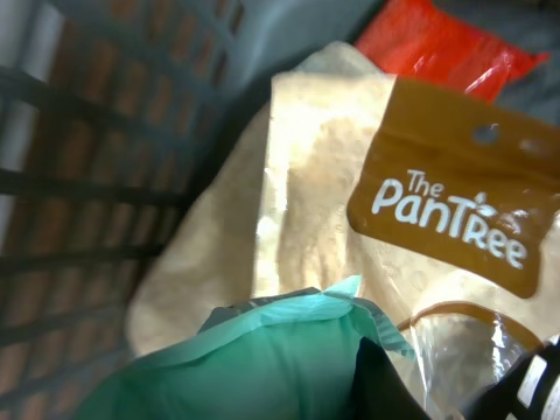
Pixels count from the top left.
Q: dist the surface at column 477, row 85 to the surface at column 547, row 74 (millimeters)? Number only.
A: 36
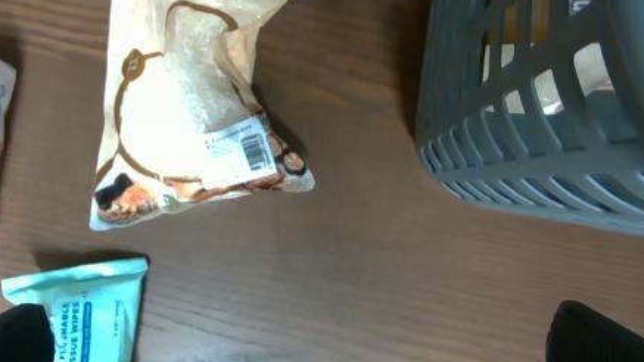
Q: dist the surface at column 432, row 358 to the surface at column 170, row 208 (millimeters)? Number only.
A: 213
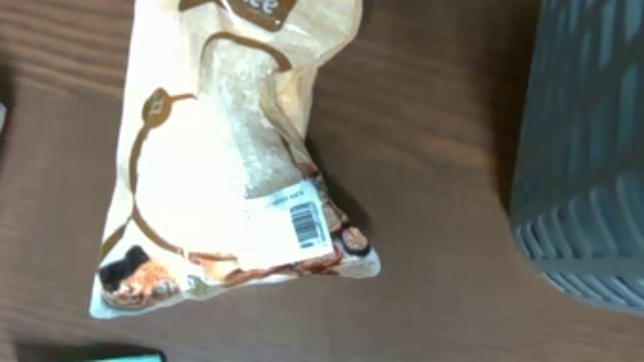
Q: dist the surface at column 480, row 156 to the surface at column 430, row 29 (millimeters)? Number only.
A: 86
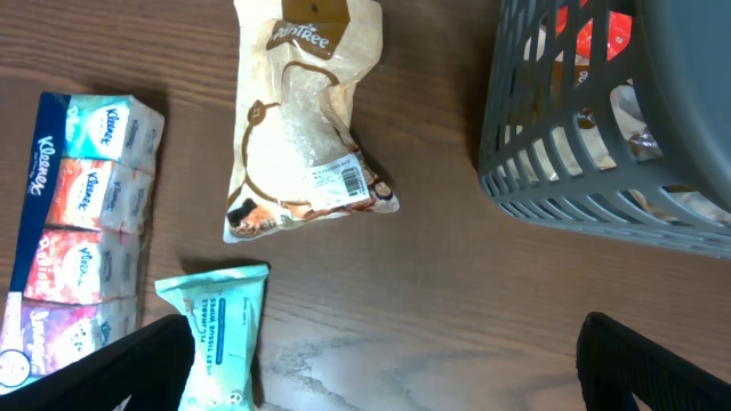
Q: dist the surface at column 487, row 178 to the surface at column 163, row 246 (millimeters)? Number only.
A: 290
